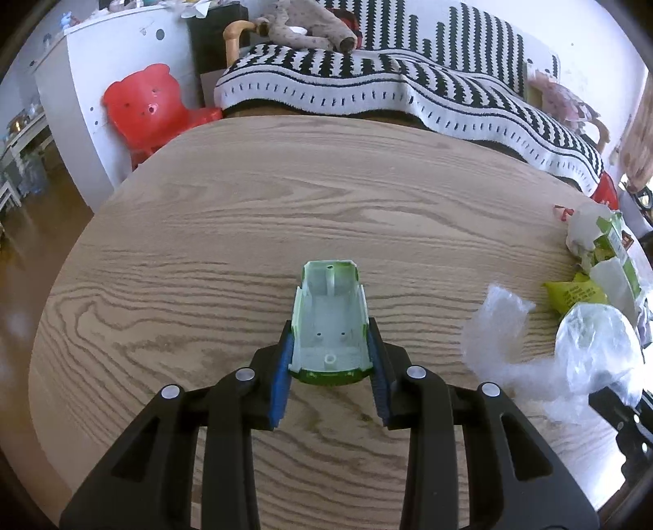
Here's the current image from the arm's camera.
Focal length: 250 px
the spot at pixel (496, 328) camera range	15.8 cm.
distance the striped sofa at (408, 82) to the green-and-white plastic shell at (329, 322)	78.5 cm.
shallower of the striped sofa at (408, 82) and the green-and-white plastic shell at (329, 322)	The green-and-white plastic shell.
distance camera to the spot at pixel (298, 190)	23.7 cm.
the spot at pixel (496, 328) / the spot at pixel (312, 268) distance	14.8 cm.
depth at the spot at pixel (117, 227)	20.8 cm.
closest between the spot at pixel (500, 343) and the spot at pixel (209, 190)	The spot at pixel (500, 343).
